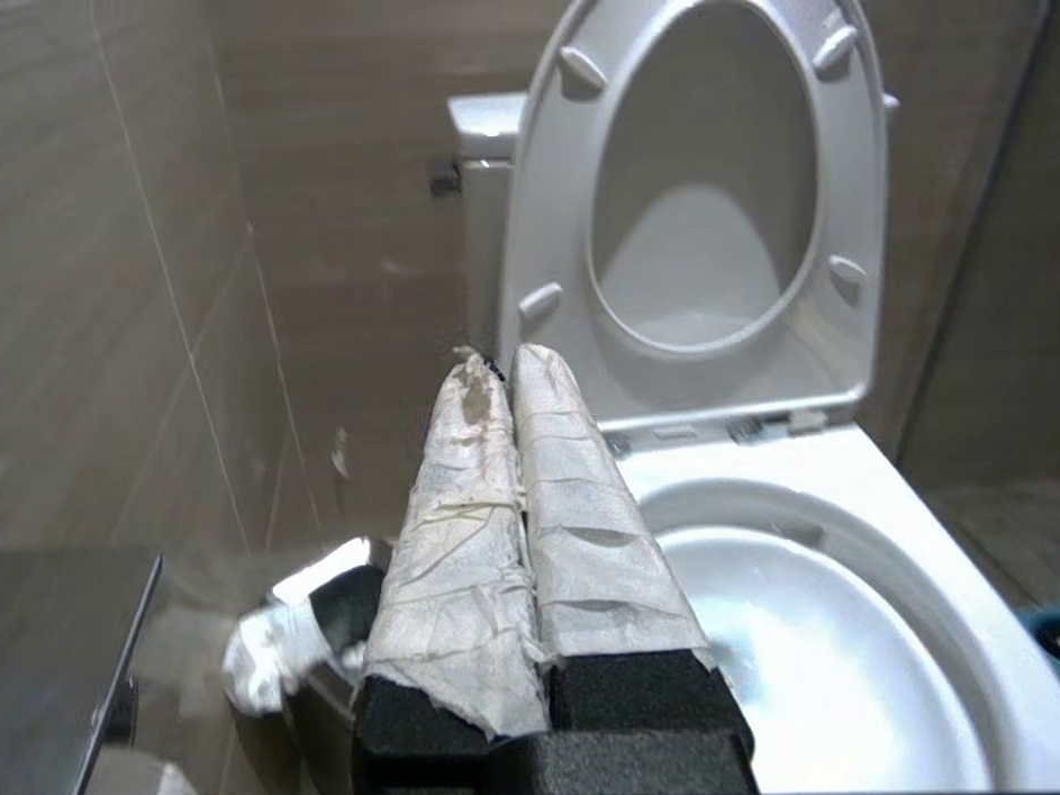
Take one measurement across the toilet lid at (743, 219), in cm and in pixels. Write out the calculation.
True size ≈ 36.0 cm
Edges: (508, 219), (884, 219)
Size in pixels = 884 - 508 = 376 px
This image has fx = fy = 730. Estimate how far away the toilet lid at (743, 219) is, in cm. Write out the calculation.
Distance = focal length · true size / size in pixels = 730 · 36.0 / 376 = 69.9 cm
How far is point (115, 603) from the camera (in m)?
0.274
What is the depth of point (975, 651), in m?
0.563
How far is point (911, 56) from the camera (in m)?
0.889
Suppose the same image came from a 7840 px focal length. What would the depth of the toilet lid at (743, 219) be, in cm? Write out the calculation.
Distance = focal length · true size / size in pixels = 7840 · 36.0 / 376 = 750.6 cm
